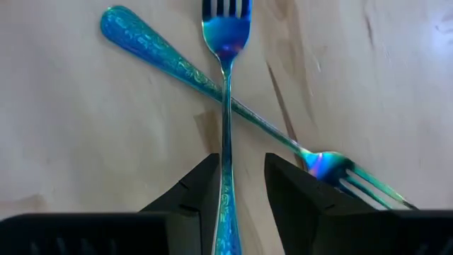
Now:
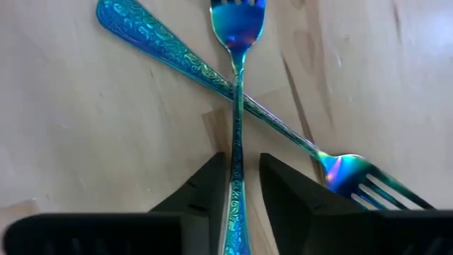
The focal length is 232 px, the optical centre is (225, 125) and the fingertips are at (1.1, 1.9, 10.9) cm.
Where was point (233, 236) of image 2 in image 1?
[224, 227]
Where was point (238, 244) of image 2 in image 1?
[229, 235]
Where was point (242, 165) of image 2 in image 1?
[231, 161]
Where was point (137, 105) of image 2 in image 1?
[137, 108]
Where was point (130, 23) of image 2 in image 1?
[130, 35]
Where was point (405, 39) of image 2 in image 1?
[378, 47]
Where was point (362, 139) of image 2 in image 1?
[340, 137]
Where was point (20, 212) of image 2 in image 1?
[29, 205]
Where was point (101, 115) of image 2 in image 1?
[104, 117]
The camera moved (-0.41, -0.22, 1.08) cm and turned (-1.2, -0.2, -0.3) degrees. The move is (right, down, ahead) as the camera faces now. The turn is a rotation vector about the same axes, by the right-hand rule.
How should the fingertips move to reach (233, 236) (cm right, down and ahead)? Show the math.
Same point in image 1: (224, 227)
Lens distortion: small
Without the rotation = (224, 227) rotated by (1.2, 0.2, 0.3) degrees = (224, 221)
Disparity in y = 221 - 236 = -15 px
Pixels from centre = 221 - 125 = 96 px
Depth = (focal length * move down - pixels from centre * move ahead) / disparity = (232 * (-0.22) - 96 * 1.08) / (-15) = (-51.04 - 103.68) / (-15) = -154.72 / (-15) = 10.3 cm
Right of the camera = (x - centre x) * depth / focal length = (233 - 225) * 10.3 / 232 = 0.4 cm
Down from the camera = (y - centre y) * depth / focal length = (236 - 125) * 10.3 / 232 = 4.9 cm
Offset = (right, down, depth) - fingertips = (0.4, 4.9, 10.3) - (1.1, 1.9, 10.9) = (-0.7, 3.0, -0.6) cm
Between the fingers? no
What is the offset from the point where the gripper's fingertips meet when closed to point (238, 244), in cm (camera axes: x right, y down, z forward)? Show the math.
Same point in image 1: (229, 235)
Lens distortion: small
Without the rotation = (229, 235) rotated by (1.2, 0.2, 0.3) degrees = (229, 229)
Disparity in y = 229 - 244 = -15 px
Pixels from centre = 229 - 125 = 104 px
Depth = (focal length * move down - pixels from centre * move ahead) / disparity = (232 * (-0.22) - 104 * 1.08) / (-15) = (-51.04 - 112.32) / (-15) = -163.36 / (-15) = 10.9 cm
Right of the camera = (x - centre x) * depth / focal length = (238 - 225) * 10.9 / 232 = 0.6 cm
Down from the camera = (y - centre y) * depth / focal length = (244 - 125) * 10.9 / 232 = 5.6 cm
Offset = (right, down, depth) - fingertips = (0.6, 5.6, 10.9) - (1.1, 1.9, 10.9) = (-0.5, 3.7, 0.0) cm
Between the fingers? no
